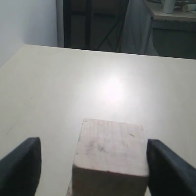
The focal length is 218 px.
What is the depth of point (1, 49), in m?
0.659
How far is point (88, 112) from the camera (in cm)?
51.2
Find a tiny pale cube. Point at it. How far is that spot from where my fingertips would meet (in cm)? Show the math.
Where the fingertips would meet: pixel (96, 154), depth ≈ 12.0 cm
Tiny pale cube: pixel (109, 157), depth ≈ 11.1 cm
Ahead = object depth - fingertip depth = 11.1 - 12.0 = -0.9 cm
Right of the fingertips ≈ 0.7 cm
Down from the fingertips ≈ -0.1 cm
Straight-line distance = √(ahead² + right² + down²) = √((-0.9)² + 0.7² + (-0.1)²) = 1.1 cm
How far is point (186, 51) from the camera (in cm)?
267.2
